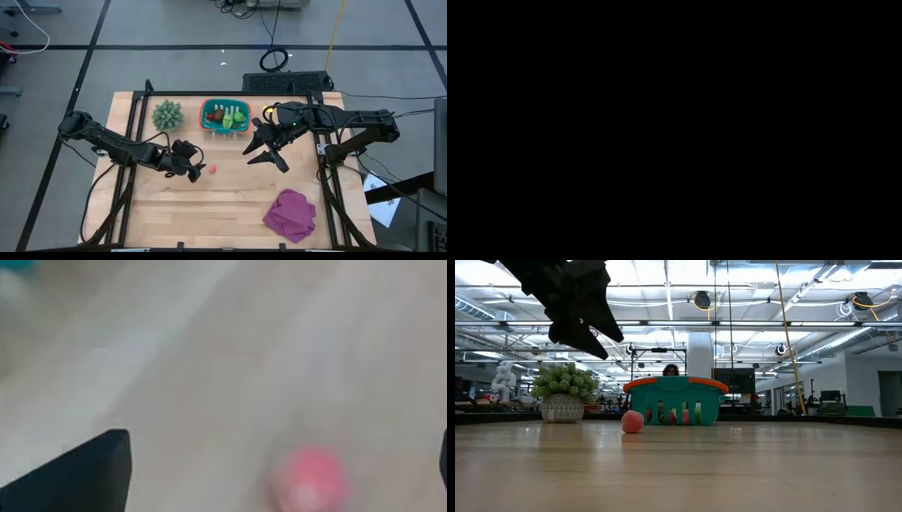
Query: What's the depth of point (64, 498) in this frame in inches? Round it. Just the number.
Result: 3
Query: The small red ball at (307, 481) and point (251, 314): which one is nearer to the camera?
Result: small red ball at (307, 481)
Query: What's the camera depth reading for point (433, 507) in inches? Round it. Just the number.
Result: 9
